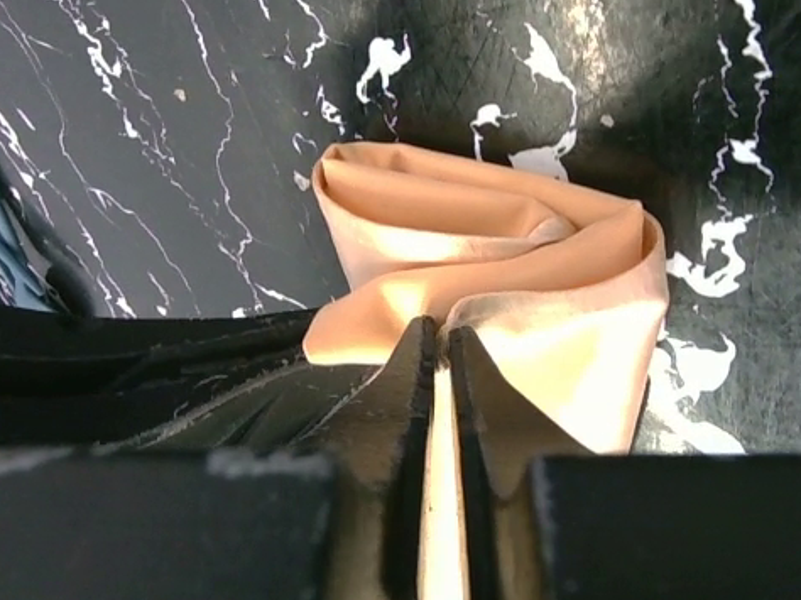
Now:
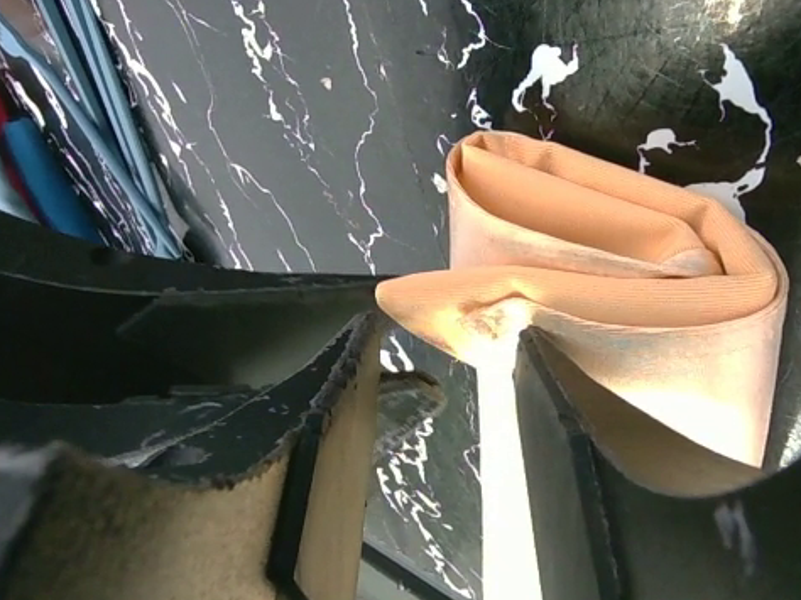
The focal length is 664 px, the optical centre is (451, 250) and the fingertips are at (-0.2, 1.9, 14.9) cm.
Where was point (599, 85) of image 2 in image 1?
[430, 71]
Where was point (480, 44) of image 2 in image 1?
[321, 43]
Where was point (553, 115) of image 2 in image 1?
[395, 103]
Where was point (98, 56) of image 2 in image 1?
out of view
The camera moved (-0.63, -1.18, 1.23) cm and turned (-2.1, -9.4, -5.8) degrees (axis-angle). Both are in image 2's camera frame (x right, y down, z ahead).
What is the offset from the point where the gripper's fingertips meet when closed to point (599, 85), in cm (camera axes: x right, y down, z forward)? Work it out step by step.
In image 1: (430, 71)
Lens distortion: small
Corrected for the turn = (430, 71) rotated by (2.1, 9.4, 5.8) degrees = (560, 47)
Parallax in x = 560 - 599 = -39 px
Pixels from centre = 560 - 451 = 109 px
Depth = (focal length * move right - pixels from centre * move ahead) / parallax = (664 * (-0.63) - 109 * 1.23) / (-39) = (-418.32 - 134.07) / (-39) = -552.39 / (-39) = 14.2 cm
Right of the camera = (x - centre x) * depth / focal length = (599 - 451) * 14.2 / 664 = 3.2 cm
Down from the camera = (y - centre y) * depth / focal length = (85 - 250) * 14.2 / 664 = -3.5 cm
From the fingertips = (right, down, depth) - fingertips = (3.2, -3.5, 14.2) - (-0.2, 1.9, 14.9) = (3.4, -5.4, -0.7) cm
Would the fingertips close on that exact spot? no
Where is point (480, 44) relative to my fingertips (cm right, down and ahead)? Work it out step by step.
In image 1: (321, 43)
Lens distortion: small
Corrected for the turn = (321, 43) rotated by (2.1, 9.4, 5.8) degrees = (453, 13)
Parallax in y = 13 - 44 = -31 px
Pixels from centre = 13 - 250 = -237 px
Depth = (focal length * move down - pixels from centre * move ahead) / parallax = (664 * (-1.18) - (-237) * 1.23) / (-31) = (-783.52 - (-291.51)) / (-31) = -492.01 / (-31) = 15.9 cm
Right of the camera = (x - centre x) * depth / focal length = (480 - 451) * 15.9 / 664 = 0.7 cm
Down from the camera = (y - centre y) * depth / focal length = (44 - 250) * 15.9 / 664 = -4.9 cm
From the fingertips = (right, down, depth) - fingertips = (0.7, -4.9, 15.9) - (-0.2, 1.9, 14.9) = (0.9, -6.8, 1.0) cm
Would the fingertips close on that exact spot? no
